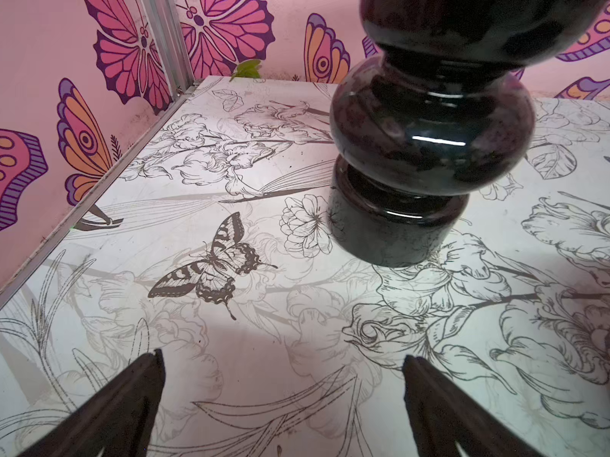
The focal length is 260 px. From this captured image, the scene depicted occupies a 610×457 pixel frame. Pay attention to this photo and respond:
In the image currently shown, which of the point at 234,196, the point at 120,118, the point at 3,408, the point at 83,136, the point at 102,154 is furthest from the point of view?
the point at 120,118

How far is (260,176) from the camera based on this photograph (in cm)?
25.9

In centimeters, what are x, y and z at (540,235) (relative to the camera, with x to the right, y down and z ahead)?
(18.7, 0.5, 22.3)

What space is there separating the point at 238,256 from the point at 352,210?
0.307ft

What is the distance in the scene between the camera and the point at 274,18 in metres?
0.335

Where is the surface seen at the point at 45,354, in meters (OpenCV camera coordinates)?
(-0.167, 0.076, 0.151)

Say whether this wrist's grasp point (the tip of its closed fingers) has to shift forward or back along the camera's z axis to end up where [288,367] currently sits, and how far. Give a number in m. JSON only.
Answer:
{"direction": "forward", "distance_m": 0.060}

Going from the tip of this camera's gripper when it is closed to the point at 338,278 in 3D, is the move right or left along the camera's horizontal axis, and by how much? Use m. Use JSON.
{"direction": "right", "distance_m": 0.032}

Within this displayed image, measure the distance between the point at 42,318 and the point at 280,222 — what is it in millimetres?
183

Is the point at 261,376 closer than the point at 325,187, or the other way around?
the point at 261,376

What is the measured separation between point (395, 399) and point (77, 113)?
1.310 feet

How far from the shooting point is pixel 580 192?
255mm

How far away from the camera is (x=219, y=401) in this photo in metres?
0.143

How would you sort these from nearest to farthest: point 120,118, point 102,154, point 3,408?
point 3,408
point 102,154
point 120,118

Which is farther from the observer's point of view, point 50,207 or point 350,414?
point 50,207

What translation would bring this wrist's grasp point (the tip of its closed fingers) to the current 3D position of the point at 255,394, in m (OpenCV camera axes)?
(-0.020, 0.040, 0.051)

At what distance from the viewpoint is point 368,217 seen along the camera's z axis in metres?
0.168

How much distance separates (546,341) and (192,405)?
0.705ft

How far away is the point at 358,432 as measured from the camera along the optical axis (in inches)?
5.48

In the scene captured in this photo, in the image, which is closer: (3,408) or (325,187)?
(3,408)

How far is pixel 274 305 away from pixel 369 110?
5.02 inches

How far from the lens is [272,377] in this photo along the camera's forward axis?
0.499 feet

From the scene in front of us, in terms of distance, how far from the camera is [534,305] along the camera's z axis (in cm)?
18.7

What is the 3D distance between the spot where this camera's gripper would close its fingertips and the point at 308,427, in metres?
0.067

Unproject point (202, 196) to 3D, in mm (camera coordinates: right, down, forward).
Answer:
(-100, -29, 239)

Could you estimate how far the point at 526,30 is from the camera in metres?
0.092

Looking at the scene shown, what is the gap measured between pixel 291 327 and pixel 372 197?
3.72 inches
